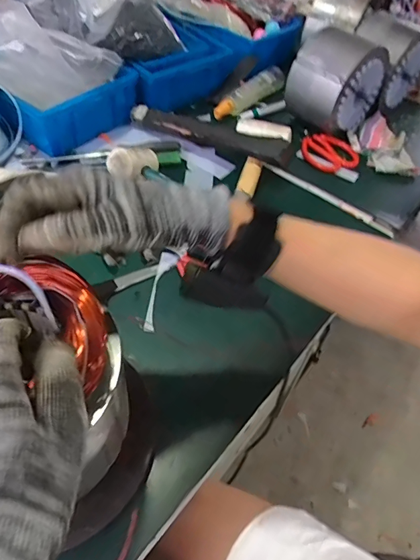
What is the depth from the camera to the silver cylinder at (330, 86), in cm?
73.6
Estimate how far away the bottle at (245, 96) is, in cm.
80.6
